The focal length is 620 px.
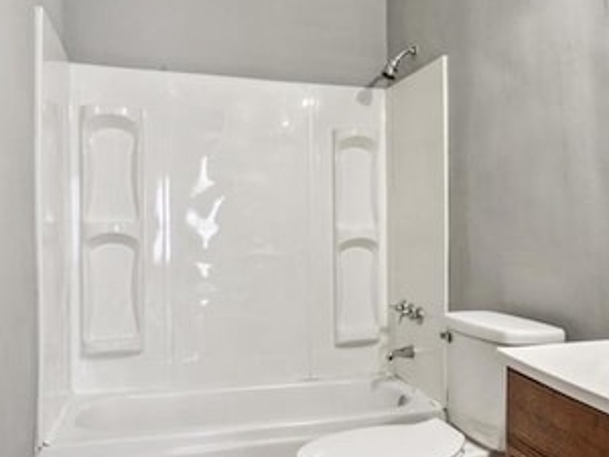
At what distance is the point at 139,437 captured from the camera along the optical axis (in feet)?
8.18

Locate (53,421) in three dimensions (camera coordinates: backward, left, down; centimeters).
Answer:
(-265, 94, 75)

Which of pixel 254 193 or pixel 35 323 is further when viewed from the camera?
pixel 254 193

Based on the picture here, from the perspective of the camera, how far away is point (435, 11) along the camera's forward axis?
9.15 feet

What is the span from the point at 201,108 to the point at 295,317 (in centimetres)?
113

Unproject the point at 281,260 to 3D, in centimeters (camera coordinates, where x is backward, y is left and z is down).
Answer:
(-326, 10, 17)

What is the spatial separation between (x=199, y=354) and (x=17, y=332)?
3.77 feet

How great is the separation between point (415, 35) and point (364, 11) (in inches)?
21.1

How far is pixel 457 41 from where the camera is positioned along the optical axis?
8.33 ft

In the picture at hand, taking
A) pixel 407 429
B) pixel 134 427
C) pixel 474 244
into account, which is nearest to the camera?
pixel 407 429

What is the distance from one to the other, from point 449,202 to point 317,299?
3.28 feet

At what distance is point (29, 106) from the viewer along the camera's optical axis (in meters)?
2.31

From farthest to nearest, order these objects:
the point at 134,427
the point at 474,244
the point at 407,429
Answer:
the point at 134,427, the point at 474,244, the point at 407,429

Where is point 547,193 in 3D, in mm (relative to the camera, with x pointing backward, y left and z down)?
(-1904, -785, -114)

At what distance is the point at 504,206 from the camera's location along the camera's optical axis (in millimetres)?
2155

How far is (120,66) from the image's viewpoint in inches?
126

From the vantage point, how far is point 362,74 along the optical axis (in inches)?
136

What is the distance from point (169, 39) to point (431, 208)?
1.55m

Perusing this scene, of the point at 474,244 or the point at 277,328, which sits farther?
the point at 277,328

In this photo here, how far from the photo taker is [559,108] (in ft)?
6.02

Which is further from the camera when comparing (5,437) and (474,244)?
(474,244)

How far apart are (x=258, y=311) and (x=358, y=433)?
1418mm

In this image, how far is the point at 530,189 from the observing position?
1991mm
